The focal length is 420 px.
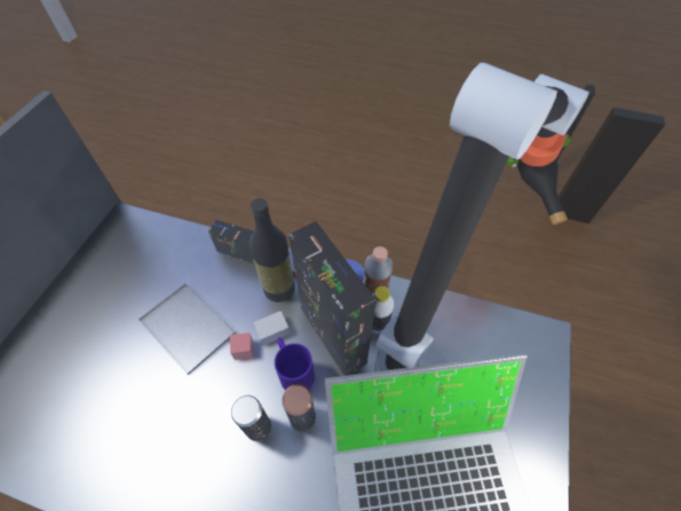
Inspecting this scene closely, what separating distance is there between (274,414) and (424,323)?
374 mm

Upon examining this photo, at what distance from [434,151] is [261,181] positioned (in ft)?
3.35

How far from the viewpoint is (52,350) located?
0.92 m

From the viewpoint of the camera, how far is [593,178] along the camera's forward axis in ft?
6.40

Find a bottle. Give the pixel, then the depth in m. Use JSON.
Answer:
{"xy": [378, 269], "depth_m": 0.897}

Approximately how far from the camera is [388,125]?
2.62 m

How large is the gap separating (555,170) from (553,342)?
0.37 meters

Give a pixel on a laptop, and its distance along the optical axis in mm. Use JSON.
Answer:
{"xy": [428, 448], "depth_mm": 797}

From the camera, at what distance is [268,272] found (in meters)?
0.88

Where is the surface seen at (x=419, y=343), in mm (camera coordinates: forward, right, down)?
(741, 138, 154)

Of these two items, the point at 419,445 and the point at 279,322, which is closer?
the point at 419,445

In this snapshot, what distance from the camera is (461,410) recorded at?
2.493ft

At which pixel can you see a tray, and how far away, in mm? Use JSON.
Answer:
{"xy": [187, 328], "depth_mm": 947}

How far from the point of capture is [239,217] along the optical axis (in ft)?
7.25

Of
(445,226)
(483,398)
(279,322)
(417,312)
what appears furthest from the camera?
(279,322)

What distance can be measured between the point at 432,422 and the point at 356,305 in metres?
0.29

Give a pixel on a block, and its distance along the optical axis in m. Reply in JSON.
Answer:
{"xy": [242, 346], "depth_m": 0.882}

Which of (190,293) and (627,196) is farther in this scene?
(627,196)

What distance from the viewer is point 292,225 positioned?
2.18 metres

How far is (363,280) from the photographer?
2.964 ft

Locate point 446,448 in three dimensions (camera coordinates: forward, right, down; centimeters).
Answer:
(79.6, 20.1, 36.5)
